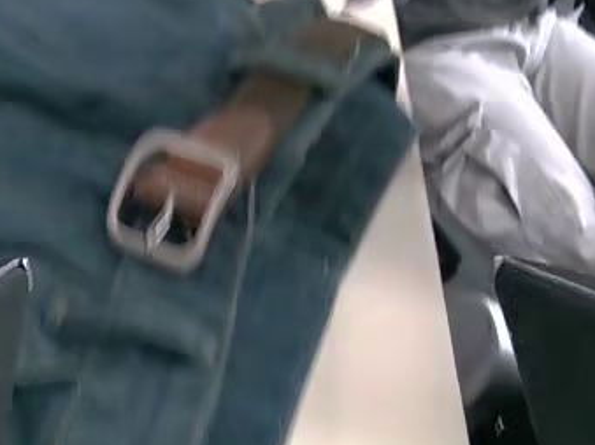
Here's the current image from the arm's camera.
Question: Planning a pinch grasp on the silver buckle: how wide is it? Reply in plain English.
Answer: The estimated width of the silver buckle is 1.6 in.

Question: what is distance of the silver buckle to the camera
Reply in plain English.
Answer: The scene depth at the silver buckle is 9.8 in.

